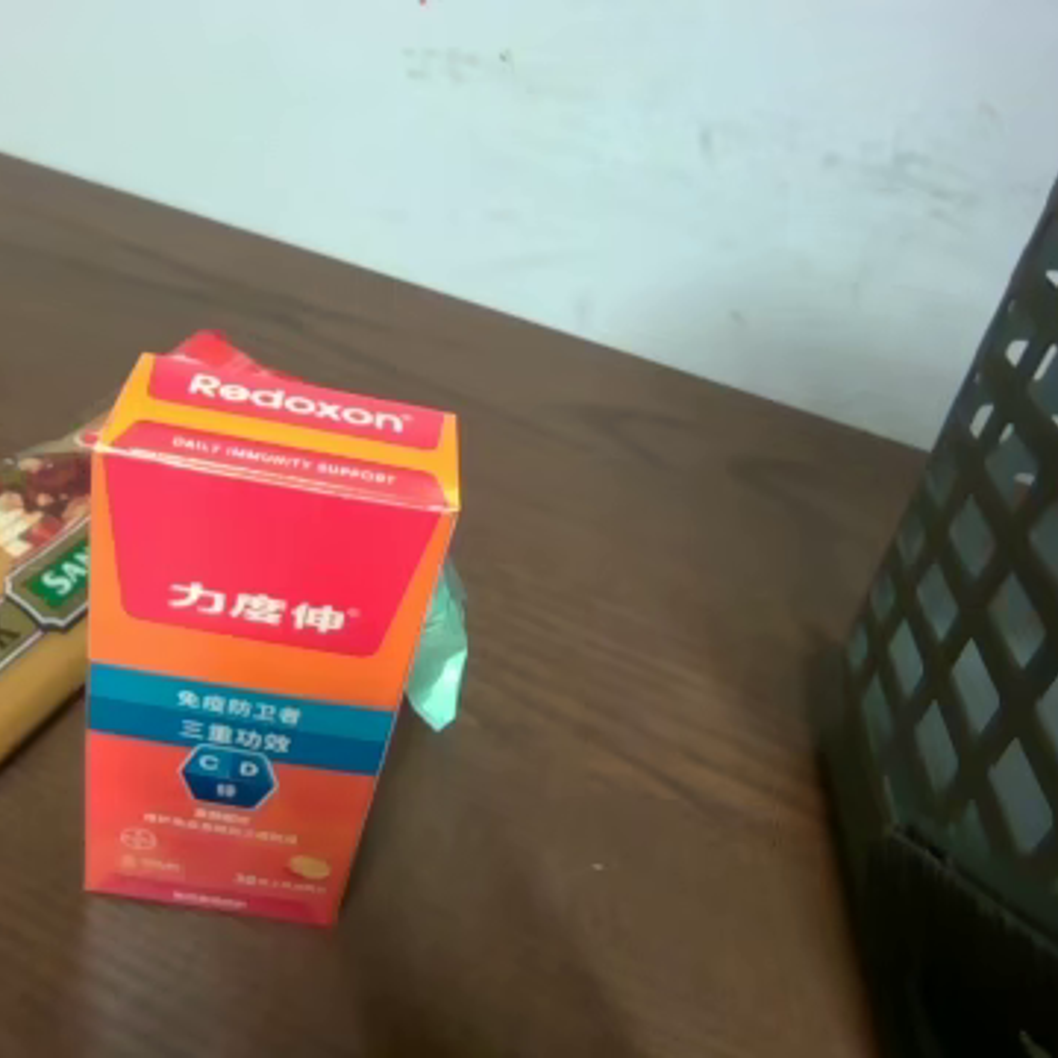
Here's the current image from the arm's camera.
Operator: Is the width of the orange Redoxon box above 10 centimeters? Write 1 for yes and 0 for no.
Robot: 0
